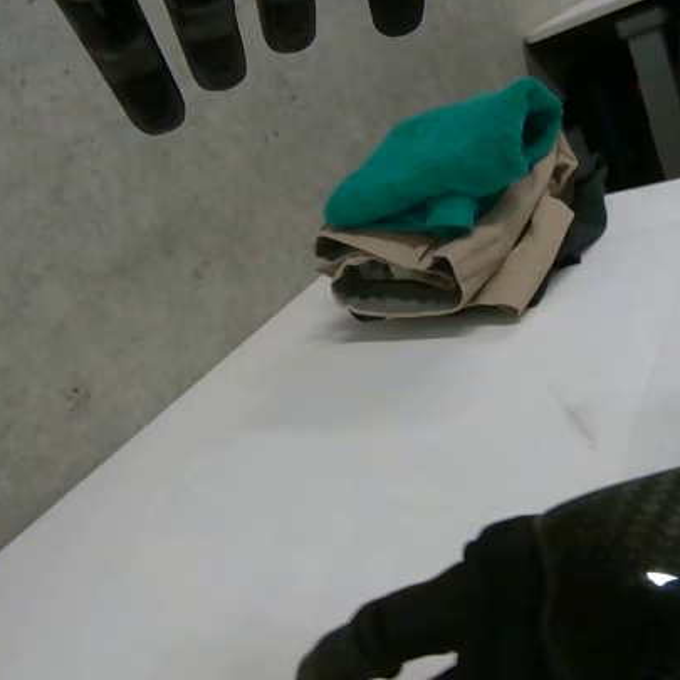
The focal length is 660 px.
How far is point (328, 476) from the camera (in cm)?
46.9
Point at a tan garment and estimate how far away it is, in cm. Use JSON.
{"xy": [388, 276], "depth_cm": 61.1}
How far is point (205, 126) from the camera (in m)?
0.842
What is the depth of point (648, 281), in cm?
53.7
